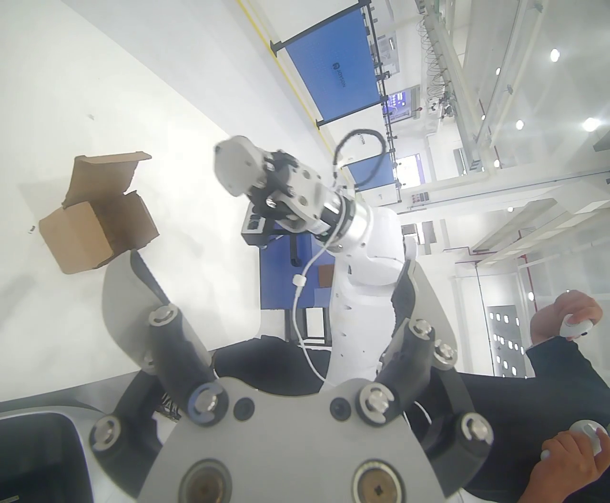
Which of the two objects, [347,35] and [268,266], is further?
[347,35]

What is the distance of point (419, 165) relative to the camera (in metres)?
6.149

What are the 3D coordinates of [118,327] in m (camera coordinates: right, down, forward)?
(-0.059, 0.026, 0.073)

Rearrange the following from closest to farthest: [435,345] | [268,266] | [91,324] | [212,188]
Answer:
[435,345]
[91,324]
[212,188]
[268,266]

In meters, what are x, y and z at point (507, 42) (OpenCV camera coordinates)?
(3.777, -3.726, 3.526)

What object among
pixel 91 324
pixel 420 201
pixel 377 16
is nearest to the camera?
pixel 91 324

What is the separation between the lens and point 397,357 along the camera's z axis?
0.072 meters

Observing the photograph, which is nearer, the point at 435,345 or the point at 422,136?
the point at 435,345

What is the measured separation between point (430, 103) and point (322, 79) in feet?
13.530

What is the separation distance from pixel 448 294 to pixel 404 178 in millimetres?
3684

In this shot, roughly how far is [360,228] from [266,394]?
24.4cm

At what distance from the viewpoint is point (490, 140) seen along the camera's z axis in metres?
5.043

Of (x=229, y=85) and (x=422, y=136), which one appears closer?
(x=229, y=85)

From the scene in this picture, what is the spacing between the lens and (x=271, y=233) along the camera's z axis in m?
0.327

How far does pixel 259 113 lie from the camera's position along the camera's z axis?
2.288 metres

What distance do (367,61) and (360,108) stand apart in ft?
2.434

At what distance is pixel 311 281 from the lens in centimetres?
72.4

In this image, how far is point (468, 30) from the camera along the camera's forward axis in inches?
167.67

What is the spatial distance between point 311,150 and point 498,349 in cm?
694.5

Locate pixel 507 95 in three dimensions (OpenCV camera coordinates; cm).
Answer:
(413.3, -304.0, 406.6)

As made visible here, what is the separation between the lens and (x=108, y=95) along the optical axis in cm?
37.8

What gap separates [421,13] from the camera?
408.4cm

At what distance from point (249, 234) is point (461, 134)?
7319 mm
